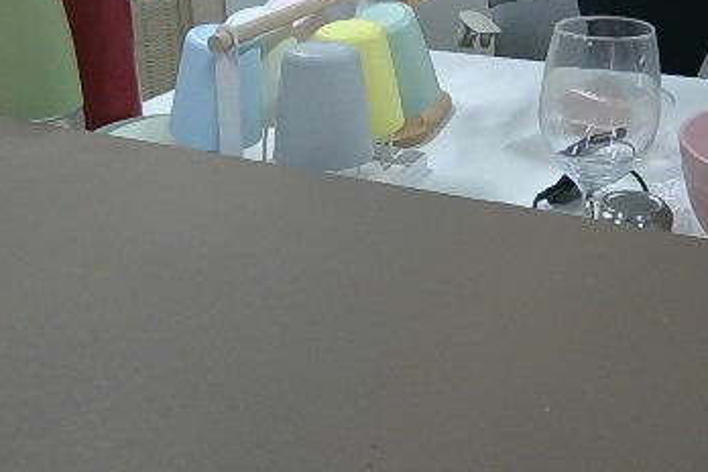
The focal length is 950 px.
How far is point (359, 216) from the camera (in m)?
0.550
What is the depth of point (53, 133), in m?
0.693
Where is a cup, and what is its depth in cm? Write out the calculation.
Pixel: (320, 135)
Endpoints: (277, 102), (366, 109)
Size in pixels = √((366 - 277)² + (109 - 102)²) = 89 px
Actual size ≈ 6.5 cm
Depth = focal length × actual size / size in pixels = 950 × 6.5 / 89 = 69.4 cm
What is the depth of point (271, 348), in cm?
42.2
